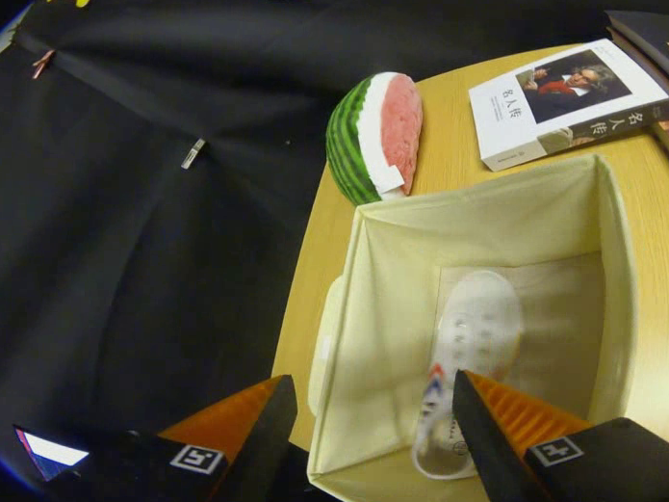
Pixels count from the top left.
- the spot at pixel 273,209 or the box near 380,301 in front: the box near 380,301
- spatial distance the spot at pixel 273,209 to the box near 380,301: 0.85 metres
- front-most of the spot at pixel 305,396, the spot at pixel 356,475: the spot at pixel 356,475
